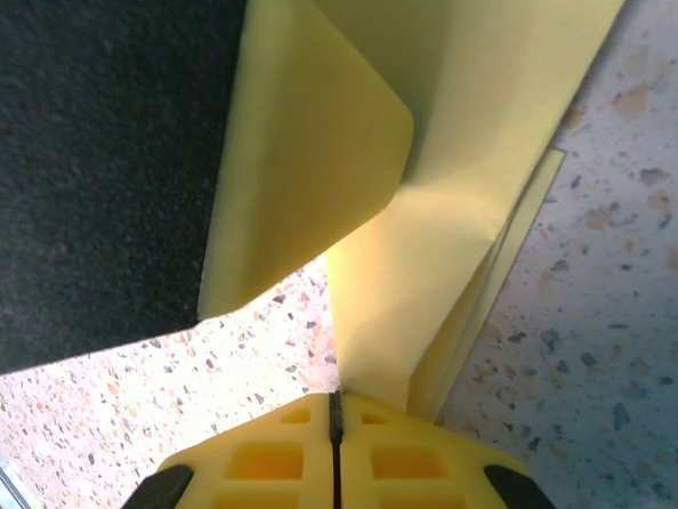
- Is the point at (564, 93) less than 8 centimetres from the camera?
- yes
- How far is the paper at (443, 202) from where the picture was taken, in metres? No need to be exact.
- About 0.07 metres from the camera.
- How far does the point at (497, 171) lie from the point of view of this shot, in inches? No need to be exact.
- Its depth is about 3 inches.
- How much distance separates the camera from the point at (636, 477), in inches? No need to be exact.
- About 3 inches.
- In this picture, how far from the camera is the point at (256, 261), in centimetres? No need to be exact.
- 5 centimetres.
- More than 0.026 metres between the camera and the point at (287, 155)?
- yes
